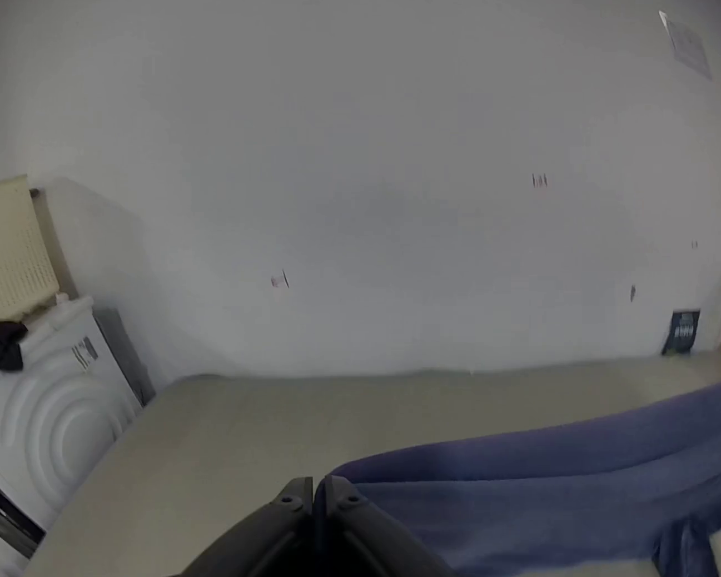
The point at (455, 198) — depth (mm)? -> Relative to the camera, the point at (455, 198) sits at a depth of 693 mm.
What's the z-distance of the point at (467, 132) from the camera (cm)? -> The camera sees the point at (467, 132) at a depth of 63.1 cm.
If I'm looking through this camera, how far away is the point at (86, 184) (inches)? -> The point at (86, 184) has a depth from the camera of 27.3 in.
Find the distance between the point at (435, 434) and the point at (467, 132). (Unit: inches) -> A string stretched from the point at (435, 434) to the point at (467, 132) would measure 24.4 in.
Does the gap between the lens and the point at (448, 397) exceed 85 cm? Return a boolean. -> false
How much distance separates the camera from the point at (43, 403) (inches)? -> Looking through the camera, the point at (43, 403) is about 19.2 in away.
